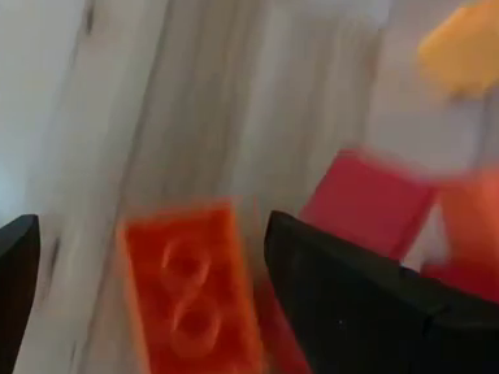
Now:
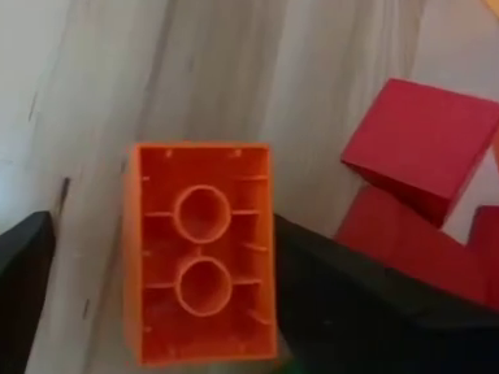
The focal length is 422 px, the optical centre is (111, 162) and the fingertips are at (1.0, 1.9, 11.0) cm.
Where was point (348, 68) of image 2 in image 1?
[308, 133]
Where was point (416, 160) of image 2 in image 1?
[362, 224]
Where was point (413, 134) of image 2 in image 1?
[361, 200]
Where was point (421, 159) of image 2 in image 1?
[367, 223]
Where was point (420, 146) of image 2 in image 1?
[366, 211]
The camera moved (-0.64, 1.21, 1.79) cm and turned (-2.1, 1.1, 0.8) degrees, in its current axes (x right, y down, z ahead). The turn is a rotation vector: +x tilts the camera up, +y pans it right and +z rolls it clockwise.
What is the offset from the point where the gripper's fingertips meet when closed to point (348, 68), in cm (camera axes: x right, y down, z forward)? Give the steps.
Same point in image 1: (308, 133)
Lens distortion: small
With the camera's turn undone = (308, 133) rotated by (2.1, -1.1, -0.8) degrees = (298, 115)
Parallax in x = 298 - 348 = -50 px
Pixels from centre = 298 - 111 = 187 px
Depth = (focal length · move right - pixels from centre · move ahead) / parallax = (422 · (-0.64) - 187 · 1.79) / (-50) = (-270.08 - 334.73) / (-50) = -604.81 / (-50) = 12.1 cm
Right of the camera = (x - centre x) · depth / focal length = (348 - 111) · 12.1 / 422 = 6.8 cm
Down from the camera = (y - centre y) · depth / focal length = (68 - 162) · 12.1 / 422 = -2.7 cm
From the fingertips = (right, down, depth) - fingertips = (6.8, -2.7, 12.1) - (1.0, 1.9, 11.0) = (5.8, -4.6, 1.1) cm
Between the fingers? no
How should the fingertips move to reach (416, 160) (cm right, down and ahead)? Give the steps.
Same point in image 1: (362, 224)
Lens distortion: small
With the camera's turn undone = (362, 224) rotated by (2.1, -1.1, -0.8) degrees = (351, 204)
Parallax in x = 351 - 416 = -65 px
Pixels from centre = 351 - 111 = 240 px
Depth = (focal length · move right - pixels from centre · move ahead) / parallax = (422 · (-0.64) - 240 · 1.79) / (-65) = (-270.08 - 429.6) / (-65) = -699.68 / (-65) = 10.8 cm
Right of the camera = (x - centre x) · depth / focal length = (416 - 111) · 10.8 / 422 = 7.8 cm
Down from the camera = (y - centre y) · depth / focal length = (160 - 162) · 10.8 / 422 = -0.1 cm
From the fingertips = (right, down, depth) - fingertips = (7.8, -0.1, 10.8) - (1.0, 1.9, 11.0) = (6.8, -2.0, -0.2) cm
Between the fingers? no
